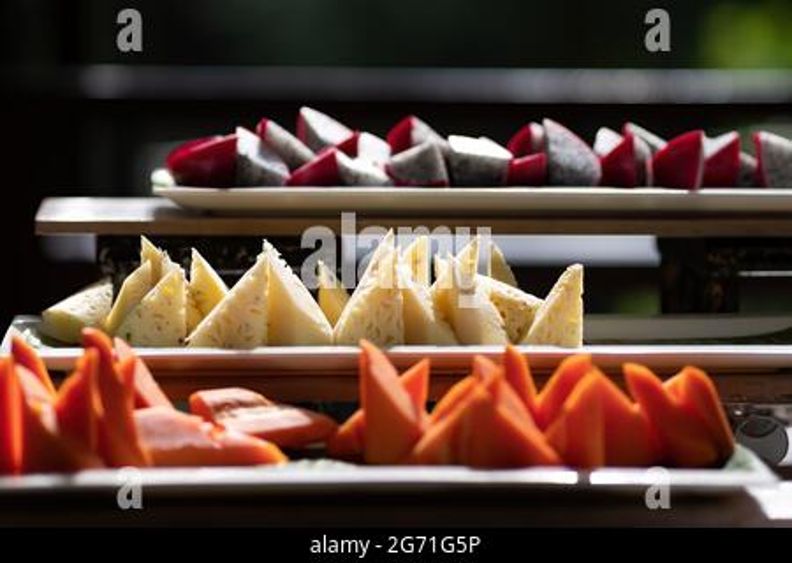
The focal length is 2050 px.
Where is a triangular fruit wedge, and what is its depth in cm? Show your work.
Location: (199, 442)
Edge pixels: (136, 426), (286, 460)
Size in the image = sqrt((286 - 136)^2 + (460 - 426)^2) = 154 px
Actual size ≈ 8.0 cm
Distance = focal length * actual size / size in the image = 2050 * 8.0 / 154 = 106.5 cm
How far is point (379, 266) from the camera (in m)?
1.273
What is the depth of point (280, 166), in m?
1.544
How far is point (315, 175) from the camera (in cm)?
152.6
